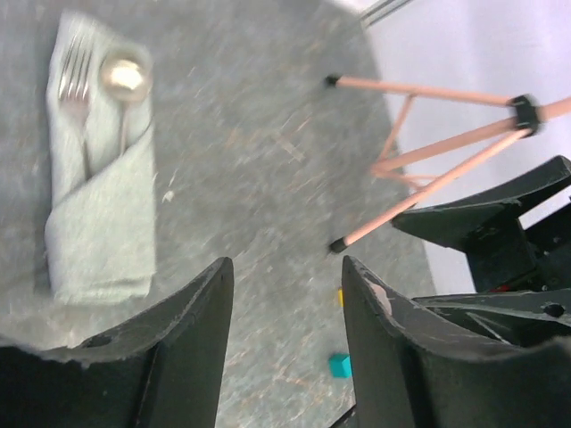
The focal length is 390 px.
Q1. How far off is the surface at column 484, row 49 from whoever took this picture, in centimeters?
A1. 74.3

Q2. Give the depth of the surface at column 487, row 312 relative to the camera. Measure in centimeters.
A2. 22.0

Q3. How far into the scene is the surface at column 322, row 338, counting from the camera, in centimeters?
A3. 53.7

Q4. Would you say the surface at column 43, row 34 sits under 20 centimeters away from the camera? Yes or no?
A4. no

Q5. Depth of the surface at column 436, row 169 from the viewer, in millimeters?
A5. 827

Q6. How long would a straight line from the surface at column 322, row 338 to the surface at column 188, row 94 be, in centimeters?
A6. 36.6

